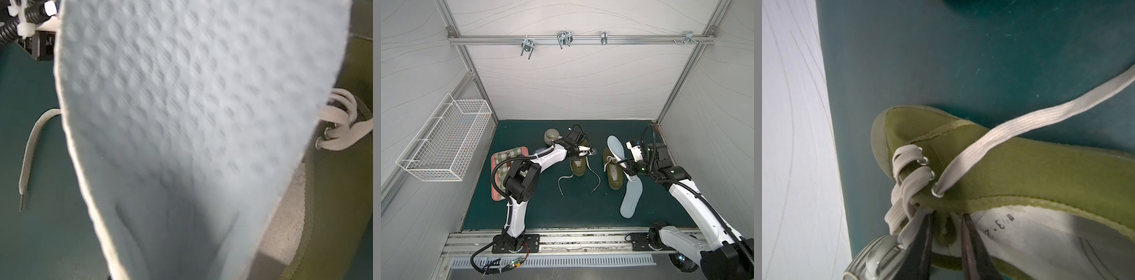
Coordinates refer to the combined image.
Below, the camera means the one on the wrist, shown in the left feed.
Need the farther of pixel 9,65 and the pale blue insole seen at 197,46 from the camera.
Pixel 9,65
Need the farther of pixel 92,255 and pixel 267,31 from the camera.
Pixel 92,255
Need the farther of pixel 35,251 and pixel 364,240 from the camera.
Pixel 35,251
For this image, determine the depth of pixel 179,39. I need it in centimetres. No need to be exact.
Around 7 cm
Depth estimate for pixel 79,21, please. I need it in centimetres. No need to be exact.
Around 7 cm
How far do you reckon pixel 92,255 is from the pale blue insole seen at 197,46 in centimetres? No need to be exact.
Around 31 cm
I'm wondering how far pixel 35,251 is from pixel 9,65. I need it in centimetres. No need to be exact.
Around 26 cm
